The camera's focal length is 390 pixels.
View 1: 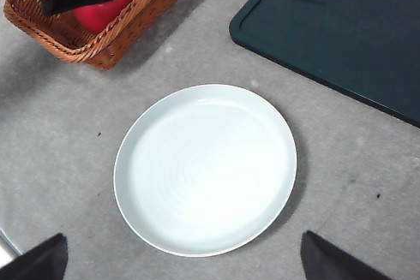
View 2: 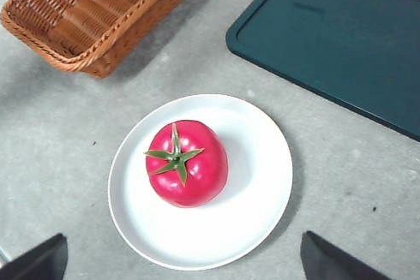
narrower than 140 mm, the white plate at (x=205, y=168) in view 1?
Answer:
Nope
